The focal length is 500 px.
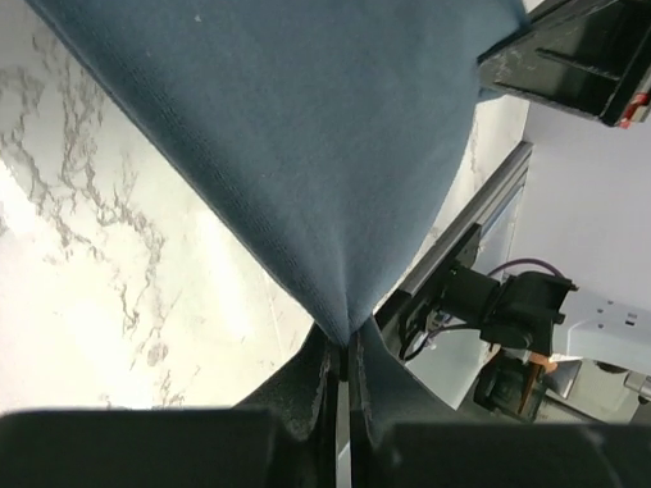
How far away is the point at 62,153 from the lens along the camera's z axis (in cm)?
18.2

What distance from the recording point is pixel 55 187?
185 mm

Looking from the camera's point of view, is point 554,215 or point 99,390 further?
point 554,215

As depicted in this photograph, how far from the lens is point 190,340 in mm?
277

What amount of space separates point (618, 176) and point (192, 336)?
67.9cm

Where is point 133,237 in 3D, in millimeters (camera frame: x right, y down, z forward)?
(-83, -3, 221)

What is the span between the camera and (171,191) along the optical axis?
22.9 centimetres

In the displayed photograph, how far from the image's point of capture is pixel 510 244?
2.926 feet

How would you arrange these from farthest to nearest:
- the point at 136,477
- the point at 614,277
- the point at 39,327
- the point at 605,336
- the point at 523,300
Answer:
the point at 614,277 → the point at 523,300 → the point at 605,336 → the point at 39,327 → the point at 136,477

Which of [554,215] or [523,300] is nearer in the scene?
[523,300]

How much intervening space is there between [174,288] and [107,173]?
73 millimetres

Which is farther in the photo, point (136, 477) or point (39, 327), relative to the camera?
point (39, 327)

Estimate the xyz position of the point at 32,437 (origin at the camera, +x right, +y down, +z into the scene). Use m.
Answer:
(-0.019, 0.013, 0.034)

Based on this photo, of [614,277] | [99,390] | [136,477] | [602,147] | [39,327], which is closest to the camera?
[136,477]

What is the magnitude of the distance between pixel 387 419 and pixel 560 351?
20.34 inches

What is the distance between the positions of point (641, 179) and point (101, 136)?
0.73 m

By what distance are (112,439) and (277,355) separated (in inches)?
13.22

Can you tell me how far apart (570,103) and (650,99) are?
0.128ft

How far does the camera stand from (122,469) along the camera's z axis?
0.03m

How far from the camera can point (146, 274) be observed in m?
0.23

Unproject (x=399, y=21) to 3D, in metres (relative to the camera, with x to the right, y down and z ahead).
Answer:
(0.031, -0.093, 0.208)

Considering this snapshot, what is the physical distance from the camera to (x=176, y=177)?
0.749 feet

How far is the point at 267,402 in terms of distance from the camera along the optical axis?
0.08 metres
